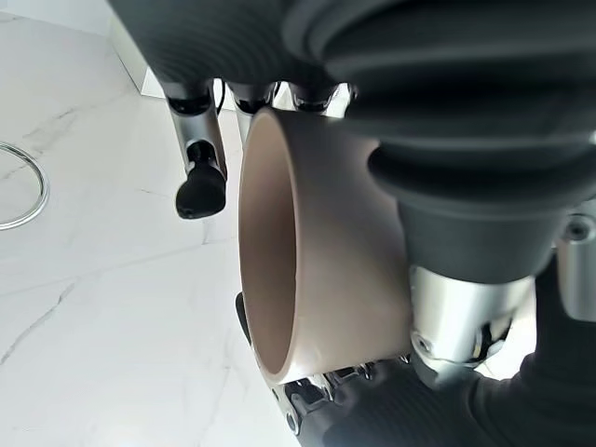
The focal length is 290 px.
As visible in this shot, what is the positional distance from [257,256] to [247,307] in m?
0.028

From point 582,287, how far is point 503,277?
0.097 feet

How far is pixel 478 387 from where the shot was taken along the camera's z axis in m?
0.091

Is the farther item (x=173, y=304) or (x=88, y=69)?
(x=88, y=69)

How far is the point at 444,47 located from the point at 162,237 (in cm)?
53.8

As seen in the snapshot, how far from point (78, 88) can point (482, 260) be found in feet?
2.480

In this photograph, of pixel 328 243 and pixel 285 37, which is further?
pixel 328 243

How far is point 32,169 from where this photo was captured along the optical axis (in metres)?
0.457

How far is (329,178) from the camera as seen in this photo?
0.088 m

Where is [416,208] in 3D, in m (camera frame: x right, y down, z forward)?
(0.024, -0.007, 0.062)

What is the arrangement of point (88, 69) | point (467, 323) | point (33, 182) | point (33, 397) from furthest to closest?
point (88, 69), point (33, 182), point (33, 397), point (467, 323)

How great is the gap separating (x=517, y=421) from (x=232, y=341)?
1.499 ft

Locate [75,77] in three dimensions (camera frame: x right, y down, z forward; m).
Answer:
(-0.452, -0.322, 0.575)

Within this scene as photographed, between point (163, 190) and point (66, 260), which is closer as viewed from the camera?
point (66, 260)

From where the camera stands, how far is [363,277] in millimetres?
89

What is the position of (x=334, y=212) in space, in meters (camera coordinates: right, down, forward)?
(0.009, -0.008, 0.087)

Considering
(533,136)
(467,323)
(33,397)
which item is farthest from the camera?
(33,397)

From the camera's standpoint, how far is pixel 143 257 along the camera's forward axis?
48.0 centimetres

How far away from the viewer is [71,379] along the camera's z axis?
36.9 centimetres

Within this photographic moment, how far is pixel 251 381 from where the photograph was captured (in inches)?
18.48

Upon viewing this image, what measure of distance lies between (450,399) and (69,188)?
0.587 m

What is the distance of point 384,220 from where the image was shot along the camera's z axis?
0.092 metres

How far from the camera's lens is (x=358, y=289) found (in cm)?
8.8
